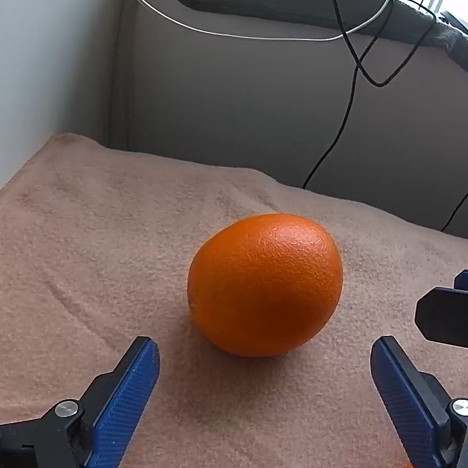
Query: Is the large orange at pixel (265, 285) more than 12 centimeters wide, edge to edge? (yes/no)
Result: No
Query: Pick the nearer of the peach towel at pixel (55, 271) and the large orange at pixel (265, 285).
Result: The closer one is the large orange.
